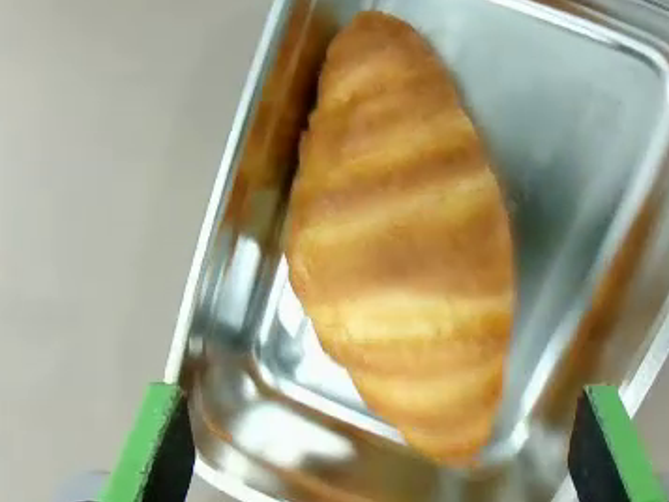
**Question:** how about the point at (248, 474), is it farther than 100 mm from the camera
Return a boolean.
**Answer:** True

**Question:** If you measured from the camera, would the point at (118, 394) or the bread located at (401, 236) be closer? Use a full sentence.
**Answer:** Of the two, the point at (118, 394) and the bread located at (401, 236), the one nearest the camera is the bread located at (401, 236).

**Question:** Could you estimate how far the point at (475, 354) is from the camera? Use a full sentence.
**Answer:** The point at (475, 354) appears at a camera distance of 192 mm.

